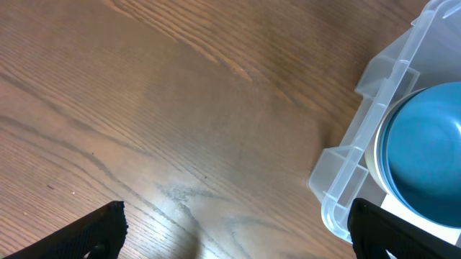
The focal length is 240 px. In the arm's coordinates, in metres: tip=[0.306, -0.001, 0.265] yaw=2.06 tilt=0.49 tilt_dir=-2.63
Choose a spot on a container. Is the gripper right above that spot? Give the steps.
Container: pixel (416, 65)
Where the gripper would land: (232, 157)
Gap right in the picture ≈ 0.286 m
Gap up in the picture ≈ 0.149 m
Picture right, in the arm's axes = (cos(yaw), sin(yaw)) = (cos(2.06), sin(2.06)) = (-0.470, 0.883)
Picture up, in the arm's axes = (-sin(yaw), cos(yaw)) = (-0.883, -0.470)
Move = gap right × picture right + gap up × picture up = 0.286 × (-0.470, 0.883) + 0.149 × (-0.883, -0.470) = (-0.266, 0.183) m
Goal = tip + move = (0.306, -0.001) + (-0.266, 0.183) = (0.040, 0.182) m
Distance to move = √((-0.266)² + 0.183²) = 0.323 m
Lined up (within 0.02 m)? 0.323 ≥ 0.02, so no
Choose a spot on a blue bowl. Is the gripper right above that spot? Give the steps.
Blue bowl: pixel (421, 139)
Where the gripper would land: (232, 157)
Gap right in the picture ≈ 0.261 m
Gap up in the picture ≈ 0.033 m
Picture right, in the arm's axes = (cos(yaw), sin(yaw)) = (cos(2.06), sin(2.06)) = (-0.470, 0.883)
Picture up, in the arm's axes = (-sin(yaw), cos(yaw)) = (-0.883, -0.470)
Move = gap right × picture right + gap up × picture up = 0.261 × (-0.470, 0.883) + 0.033 × (-0.883, -0.470) = (-0.152, 0.215) m
Goal = tip + move = (0.306, -0.001) + (-0.152, 0.215) = (0.154, 0.214) m
Distance to move = √((-0.152)² + 0.215²) = 0.263 m
Lined up (within 0.02 m)? 0.263 ≥ 0.02, so no
